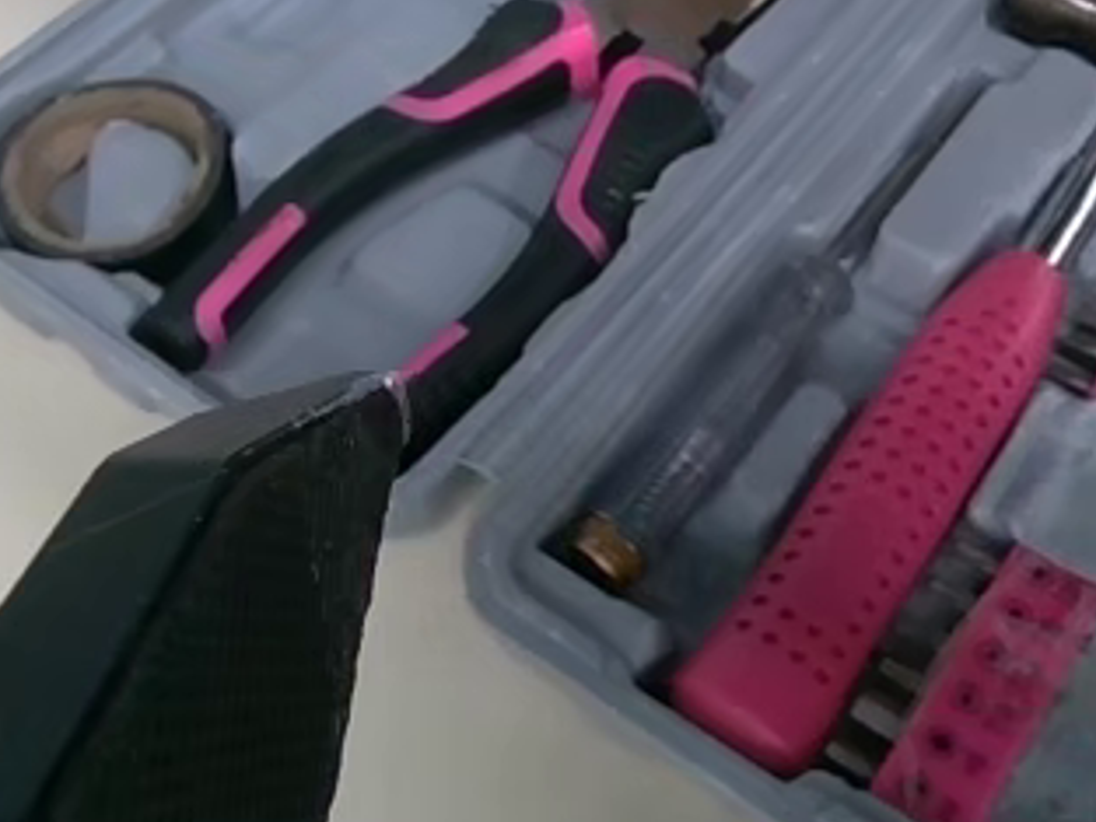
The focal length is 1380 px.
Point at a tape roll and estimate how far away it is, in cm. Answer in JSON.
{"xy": [57, 138], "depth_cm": 24.9}
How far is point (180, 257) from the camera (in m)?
0.237
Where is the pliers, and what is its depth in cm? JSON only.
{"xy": [625, 50], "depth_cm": 26.3}
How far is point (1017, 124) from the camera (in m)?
0.260
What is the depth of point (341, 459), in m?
0.089
